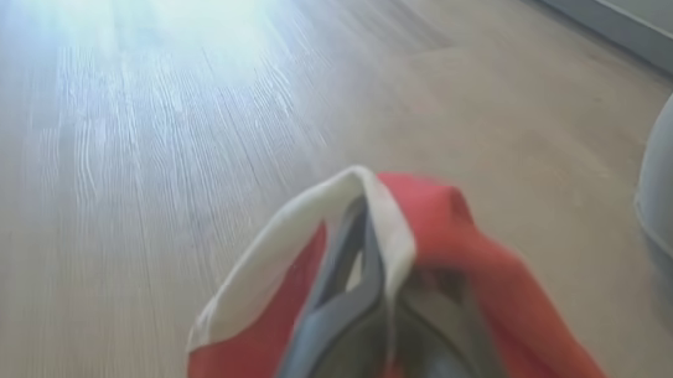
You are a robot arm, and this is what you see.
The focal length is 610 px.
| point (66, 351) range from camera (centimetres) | 79 |
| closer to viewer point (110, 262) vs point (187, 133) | point (110, 262) |
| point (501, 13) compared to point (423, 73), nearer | point (423, 73) |
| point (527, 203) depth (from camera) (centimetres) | 91 |
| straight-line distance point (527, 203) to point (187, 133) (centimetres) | 63 |
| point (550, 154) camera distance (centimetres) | 100 |
